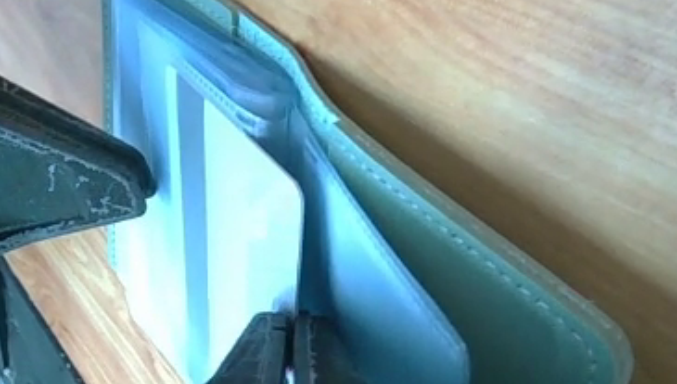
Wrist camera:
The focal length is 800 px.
Check if the spot at [661, 275] is closer to camera than the spot at [275, 321]. Write 1 for yes and 0 for no. 1
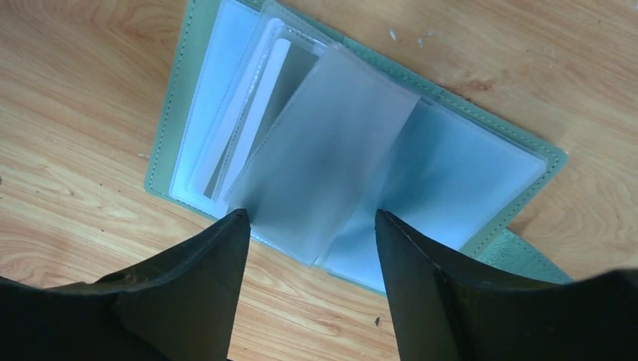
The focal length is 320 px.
Check if the spot at [327, 271] is closer to camera than the spot at [226, 258]. Write 1 for yes and 0 for no. 0
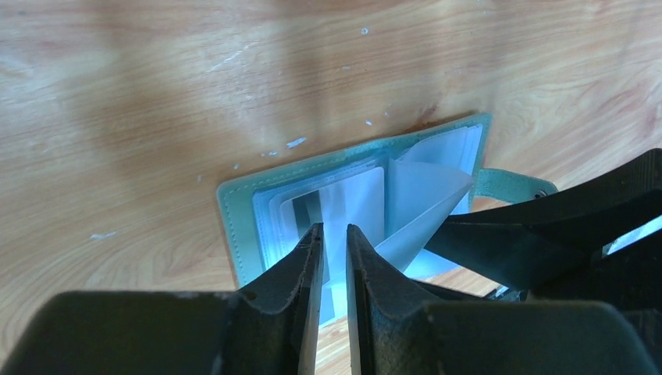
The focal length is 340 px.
Check if the spot at [91, 296] is closer to camera than the spot at [27, 315]. Write 1 for yes and 0 for no. 1
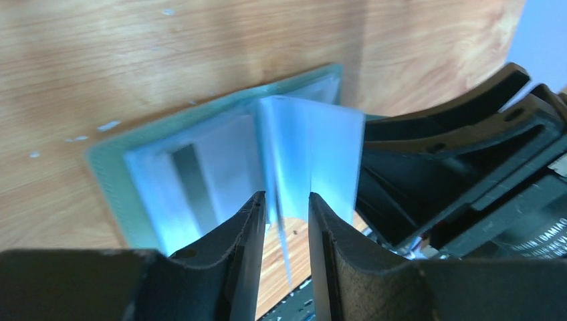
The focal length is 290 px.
Check if the spot at [509, 197] is closer to camera than the spot at [318, 142]. Write 1 for yes and 0 for no. 1
